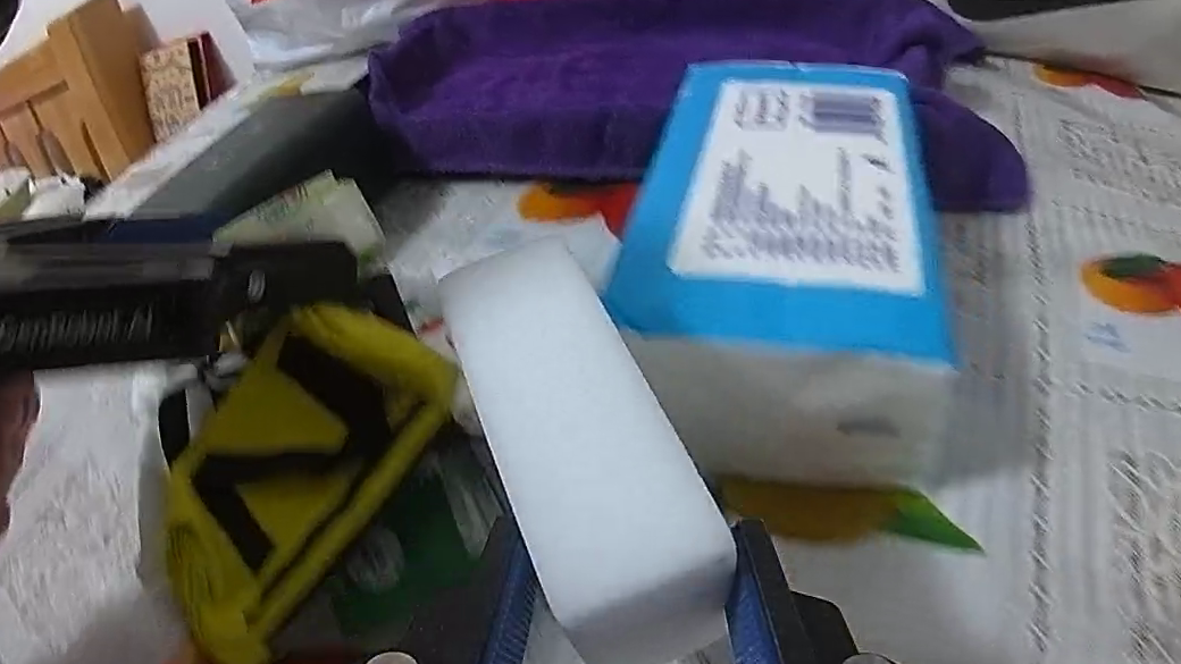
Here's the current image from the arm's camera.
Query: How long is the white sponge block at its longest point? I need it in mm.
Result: 84 mm
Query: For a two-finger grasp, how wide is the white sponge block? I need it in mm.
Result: 30 mm
